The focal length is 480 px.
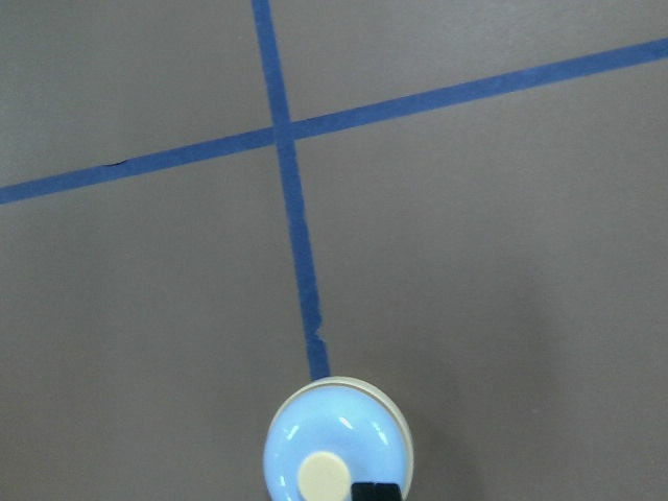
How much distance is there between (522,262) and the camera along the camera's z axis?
22.3cm

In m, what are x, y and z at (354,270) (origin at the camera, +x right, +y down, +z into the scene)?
(0.010, 0.011, 0.236)

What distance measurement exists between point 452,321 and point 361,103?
0.12 meters

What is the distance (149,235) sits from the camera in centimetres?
25.7

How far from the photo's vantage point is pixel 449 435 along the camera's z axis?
21.8 centimetres

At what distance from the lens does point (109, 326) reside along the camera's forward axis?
10.00 inches

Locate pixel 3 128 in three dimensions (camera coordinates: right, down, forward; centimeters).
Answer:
(-19.4, -7.1, 28.2)

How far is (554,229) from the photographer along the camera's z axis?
0.730ft

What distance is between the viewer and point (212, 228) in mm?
252

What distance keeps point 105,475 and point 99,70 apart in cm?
22.0

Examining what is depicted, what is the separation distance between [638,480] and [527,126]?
0.16 metres

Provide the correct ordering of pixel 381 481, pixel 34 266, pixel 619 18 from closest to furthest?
pixel 381 481
pixel 619 18
pixel 34 266

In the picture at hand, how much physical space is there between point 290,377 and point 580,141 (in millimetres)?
177

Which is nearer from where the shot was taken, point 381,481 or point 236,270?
point 381,481

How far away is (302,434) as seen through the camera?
0.18 meters

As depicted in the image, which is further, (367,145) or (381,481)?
(367,145)

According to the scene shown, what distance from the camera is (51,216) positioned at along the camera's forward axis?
26.9 cm

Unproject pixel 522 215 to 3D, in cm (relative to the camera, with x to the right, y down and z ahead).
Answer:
(8.8, -1.6, 22.6)

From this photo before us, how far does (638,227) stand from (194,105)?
0.23 meters

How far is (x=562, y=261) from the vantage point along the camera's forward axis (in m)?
0.22

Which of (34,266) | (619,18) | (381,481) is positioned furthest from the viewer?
(34,266)

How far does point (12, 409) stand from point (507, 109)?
30.0 cm
